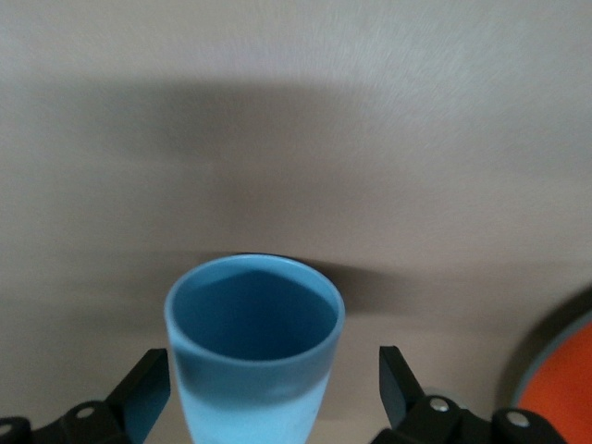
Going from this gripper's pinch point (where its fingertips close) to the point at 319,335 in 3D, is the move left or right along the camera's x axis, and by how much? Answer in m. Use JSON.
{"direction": "right", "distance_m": 0.022}

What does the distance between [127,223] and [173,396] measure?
0.12 m

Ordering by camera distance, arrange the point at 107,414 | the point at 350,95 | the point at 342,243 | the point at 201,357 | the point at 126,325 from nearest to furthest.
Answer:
the point at 107,414 → the point at 201,357 → the point at 350,95 → the point at 342,243 → the point at 126,325

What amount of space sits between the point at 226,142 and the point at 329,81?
5.4cm

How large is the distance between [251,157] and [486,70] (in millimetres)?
109

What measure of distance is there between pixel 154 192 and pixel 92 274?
6.1 centimetres

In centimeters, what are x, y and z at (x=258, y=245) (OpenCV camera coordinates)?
(-2.0, 1.1, 18.3)

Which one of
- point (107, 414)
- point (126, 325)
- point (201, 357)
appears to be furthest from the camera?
point (126, 325)

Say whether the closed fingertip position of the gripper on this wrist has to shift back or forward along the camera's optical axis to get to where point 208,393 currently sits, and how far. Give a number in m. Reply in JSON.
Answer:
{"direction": "back", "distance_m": 0.028}

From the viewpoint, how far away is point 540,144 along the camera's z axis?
0.528 feet

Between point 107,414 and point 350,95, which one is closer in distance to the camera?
point 107,414

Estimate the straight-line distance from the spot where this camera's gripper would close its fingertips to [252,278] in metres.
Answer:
0.04

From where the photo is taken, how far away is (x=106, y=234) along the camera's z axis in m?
0.18

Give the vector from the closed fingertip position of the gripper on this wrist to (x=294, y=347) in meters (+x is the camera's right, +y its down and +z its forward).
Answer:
(0.009, 0.009, 0.033)

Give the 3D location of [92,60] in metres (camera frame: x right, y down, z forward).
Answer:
(-0.089, -0.071, 0.154)

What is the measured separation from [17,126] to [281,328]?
6.38 inches

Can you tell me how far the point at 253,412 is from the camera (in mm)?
136

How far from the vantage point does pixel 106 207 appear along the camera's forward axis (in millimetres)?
178

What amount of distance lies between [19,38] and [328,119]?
136mm

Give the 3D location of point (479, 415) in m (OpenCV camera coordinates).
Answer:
(0.113, 0.119, 0.220)

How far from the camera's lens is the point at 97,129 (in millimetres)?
164

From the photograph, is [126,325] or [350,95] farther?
[126,325]

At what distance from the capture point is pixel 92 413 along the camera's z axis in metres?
0.10

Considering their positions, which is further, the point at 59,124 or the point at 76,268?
the point at 76,268

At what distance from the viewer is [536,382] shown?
0.19m

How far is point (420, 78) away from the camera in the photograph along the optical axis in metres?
0.15

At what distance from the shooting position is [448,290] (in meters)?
0.19
